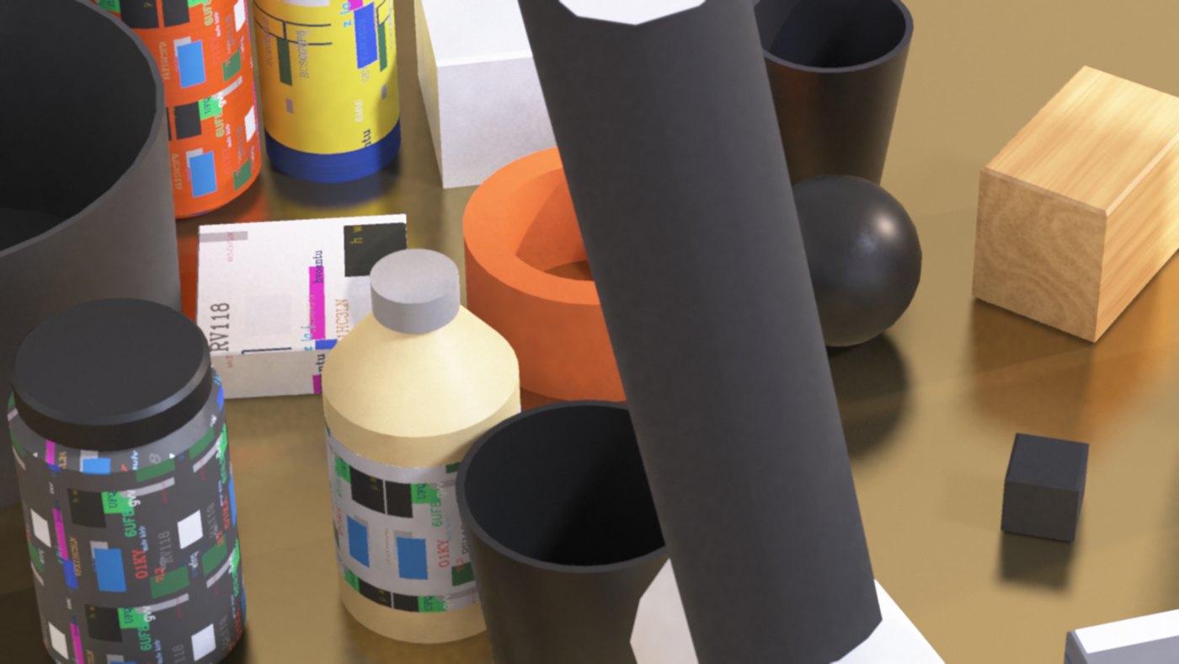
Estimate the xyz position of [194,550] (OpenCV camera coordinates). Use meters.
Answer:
(-0.134, 0.074, 1.155)

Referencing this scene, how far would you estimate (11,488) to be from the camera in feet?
4.14

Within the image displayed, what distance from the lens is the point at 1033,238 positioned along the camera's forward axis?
131.9cm

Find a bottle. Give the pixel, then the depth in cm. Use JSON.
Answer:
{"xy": [411, 447], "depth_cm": 115.0}

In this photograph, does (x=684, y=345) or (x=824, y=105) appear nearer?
(x=684, y=345)

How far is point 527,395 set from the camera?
4.308 ft

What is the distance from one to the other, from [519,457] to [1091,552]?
0.23 metres

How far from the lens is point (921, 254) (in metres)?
1.32

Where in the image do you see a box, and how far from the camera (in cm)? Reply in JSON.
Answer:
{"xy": [285, 296], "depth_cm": 132.6}

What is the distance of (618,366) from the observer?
2.955 ft

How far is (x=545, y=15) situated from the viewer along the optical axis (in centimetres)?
80.6

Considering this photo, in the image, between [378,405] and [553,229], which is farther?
[553,229]

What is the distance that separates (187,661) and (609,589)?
17.1 cm

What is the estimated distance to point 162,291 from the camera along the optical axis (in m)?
1.29

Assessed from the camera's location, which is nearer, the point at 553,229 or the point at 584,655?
the point at 584,655

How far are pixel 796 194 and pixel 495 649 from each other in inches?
9.85

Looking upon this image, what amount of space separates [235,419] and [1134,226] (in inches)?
14.01

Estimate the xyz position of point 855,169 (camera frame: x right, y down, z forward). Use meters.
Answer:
(0.108, -0.066, 1.385)

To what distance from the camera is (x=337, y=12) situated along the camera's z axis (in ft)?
4.50
